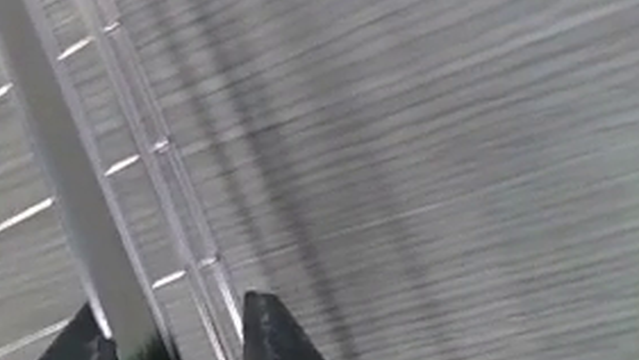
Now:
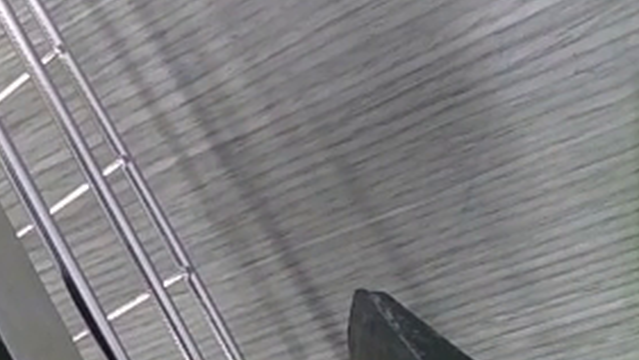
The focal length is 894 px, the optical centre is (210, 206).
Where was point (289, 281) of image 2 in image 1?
[307, 271]
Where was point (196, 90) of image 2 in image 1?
[235, 76]
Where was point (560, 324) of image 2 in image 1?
[573, 329]
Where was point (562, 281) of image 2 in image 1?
[579, 287]
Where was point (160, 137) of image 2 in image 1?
[194, 120]
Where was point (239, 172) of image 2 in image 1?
[269, 160]
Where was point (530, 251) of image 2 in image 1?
[550, 256]
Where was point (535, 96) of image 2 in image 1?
[567, 108]
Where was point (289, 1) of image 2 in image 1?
out of view
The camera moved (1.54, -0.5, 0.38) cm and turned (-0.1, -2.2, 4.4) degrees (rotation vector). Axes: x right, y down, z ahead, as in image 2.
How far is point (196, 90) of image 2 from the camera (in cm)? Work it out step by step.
Match in image 1: (235, 76)
Lens distortion: small
With the camera's turn undone = (235, 76) rotated by (0.1, 2.2, -4.4) degrees = (259, 71)
Disparity in x = 259 - 196 = 63 px
Pixels from centre = 259 - 210 = 49 px
Depth = (focal length · move right - pixels from centre · move ahead) / disparity = (894 · 1.54 - 49 · 0.38) / 63 = (1376.76 - 18.62) / 63 = 1358.14 / 63 = 21.6 cm
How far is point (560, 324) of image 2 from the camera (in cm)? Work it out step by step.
Match in image 1: (573, 329)
Lens distortion: small
With the camera's turn undone = (573, 329) rotated by (0.1, 2.2, -4.4) degrees = (622, 299)
Disparity in x = 622 - 560 = 62 px
Pixels from centre = 622 - 210 = 412 px
Depth = (focal length · move right - pixels from centre · move ahead) / disparity = (894 · 1.54 - 412 · 0.38) / 62 = (1376.76 - 156.56) / 62 = 1220.2 / 62 = 19.7 cm
